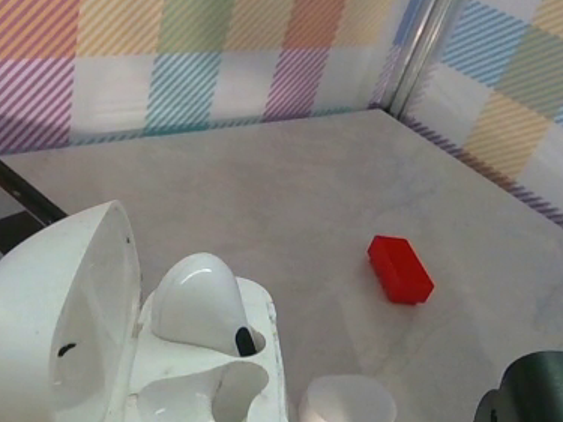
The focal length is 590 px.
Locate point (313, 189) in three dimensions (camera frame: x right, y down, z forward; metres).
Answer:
(0.031, -0.021, 0.619)

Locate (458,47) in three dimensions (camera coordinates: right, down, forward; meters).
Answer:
(0.238, -0.222, 0.857)

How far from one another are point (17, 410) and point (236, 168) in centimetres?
55.9

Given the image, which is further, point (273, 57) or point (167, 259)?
point (273, 57)

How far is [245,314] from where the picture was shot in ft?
0.272

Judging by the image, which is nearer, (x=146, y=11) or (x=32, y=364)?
(x=32, y=364)

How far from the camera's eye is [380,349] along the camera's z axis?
1.467 ft

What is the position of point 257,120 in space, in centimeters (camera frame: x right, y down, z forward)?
(-3.2, -11.2, 75.3)

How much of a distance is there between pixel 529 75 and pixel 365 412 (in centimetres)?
58.6

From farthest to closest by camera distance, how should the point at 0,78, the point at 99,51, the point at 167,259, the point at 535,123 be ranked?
1. the point at 535,123
2. the point at 99,51
3. the point at 0,78
4. the point at 167,259

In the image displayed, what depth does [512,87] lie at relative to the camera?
815mm

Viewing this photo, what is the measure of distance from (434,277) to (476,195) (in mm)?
207

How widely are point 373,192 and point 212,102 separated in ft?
0.682

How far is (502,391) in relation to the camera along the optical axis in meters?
0.184

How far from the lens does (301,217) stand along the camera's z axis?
22.42 inches

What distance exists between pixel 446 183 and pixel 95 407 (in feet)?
2.291

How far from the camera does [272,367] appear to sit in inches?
2.94

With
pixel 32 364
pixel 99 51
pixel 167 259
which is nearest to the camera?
pixel 32 364

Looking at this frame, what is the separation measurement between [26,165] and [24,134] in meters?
0.048

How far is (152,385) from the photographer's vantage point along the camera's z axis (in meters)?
0.069

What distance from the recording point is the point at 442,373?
446mm

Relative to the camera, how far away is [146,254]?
0.452 metres
